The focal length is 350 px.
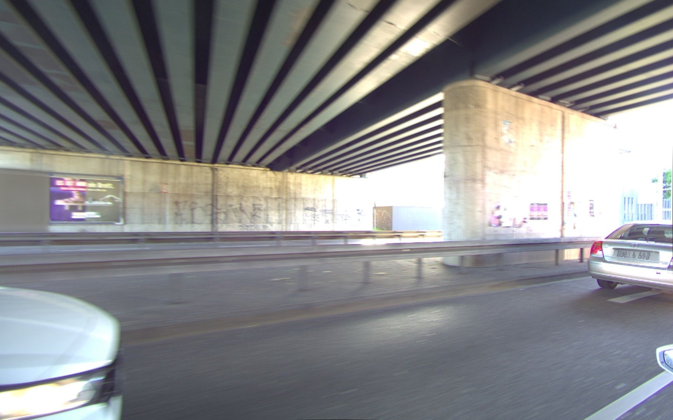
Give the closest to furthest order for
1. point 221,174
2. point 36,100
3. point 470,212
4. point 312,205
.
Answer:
point 470,212, point 36,100, point 221,174, point 312,205

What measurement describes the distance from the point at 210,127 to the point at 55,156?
11.4 meters

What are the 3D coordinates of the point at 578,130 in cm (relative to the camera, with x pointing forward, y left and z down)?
(1162, -804, -267)

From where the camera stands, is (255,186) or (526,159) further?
(255,186)

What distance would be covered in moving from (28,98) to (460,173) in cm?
1570

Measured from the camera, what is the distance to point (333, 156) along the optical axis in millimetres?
24697

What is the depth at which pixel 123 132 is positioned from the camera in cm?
1908

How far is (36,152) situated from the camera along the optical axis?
19491mm

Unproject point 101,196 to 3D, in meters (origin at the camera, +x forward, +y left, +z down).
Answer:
(20.98, 14.48, -0.92)

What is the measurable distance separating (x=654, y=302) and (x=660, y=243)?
102 cm

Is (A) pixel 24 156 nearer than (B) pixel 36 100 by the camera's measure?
No

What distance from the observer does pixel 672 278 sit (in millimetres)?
5681

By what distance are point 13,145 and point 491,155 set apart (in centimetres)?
2433

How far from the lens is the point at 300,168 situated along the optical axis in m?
32.6

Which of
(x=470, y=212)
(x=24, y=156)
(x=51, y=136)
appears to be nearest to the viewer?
(x=470, y=212)

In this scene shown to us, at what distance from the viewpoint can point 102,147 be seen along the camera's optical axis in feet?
70.5

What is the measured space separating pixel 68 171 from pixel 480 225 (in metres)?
22.1

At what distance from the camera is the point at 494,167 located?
30.5 ft

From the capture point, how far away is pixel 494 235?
931 centimetres

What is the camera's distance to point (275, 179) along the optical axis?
26.8 meters

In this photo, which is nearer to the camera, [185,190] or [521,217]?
[521,217]

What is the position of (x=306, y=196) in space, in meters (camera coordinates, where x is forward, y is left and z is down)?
(28.08, 2.69, -1.22)

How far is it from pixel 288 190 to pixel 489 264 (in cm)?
2019
